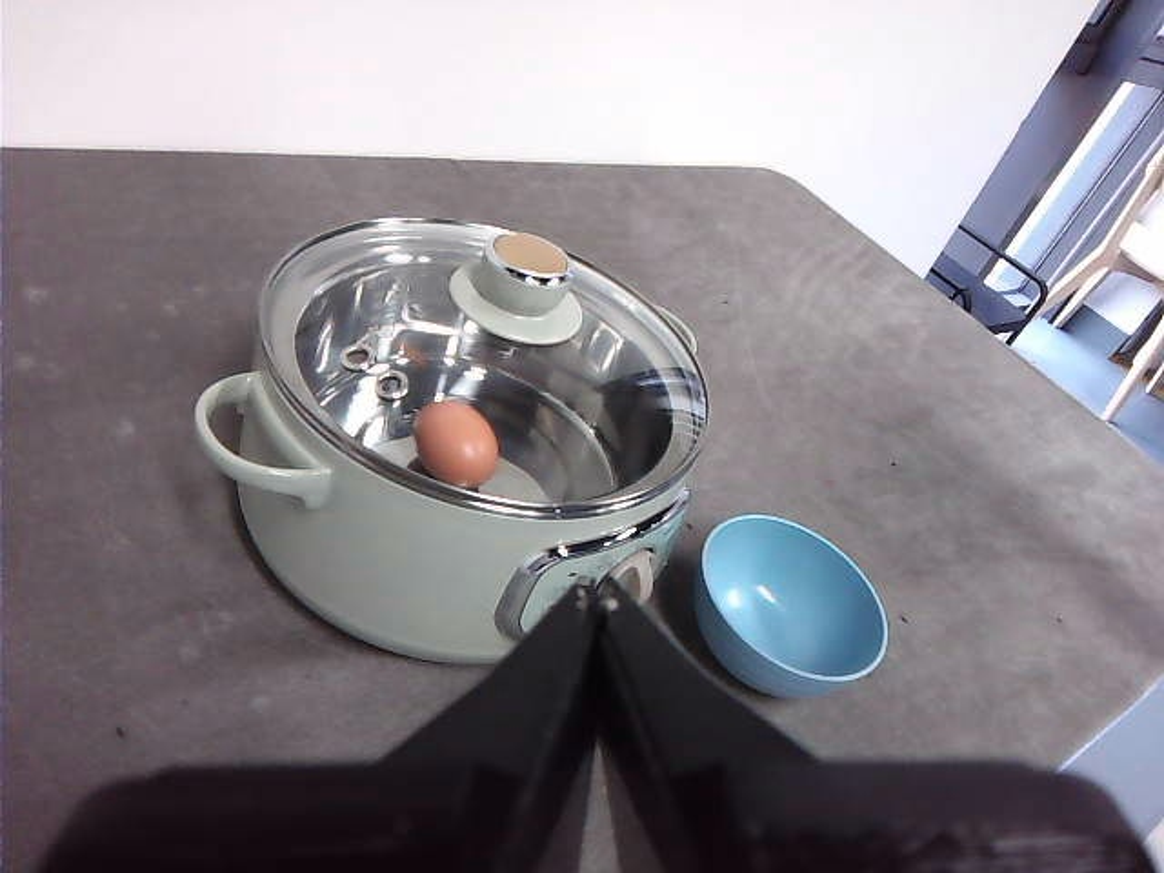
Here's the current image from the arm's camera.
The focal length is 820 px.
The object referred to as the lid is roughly 10 in long.
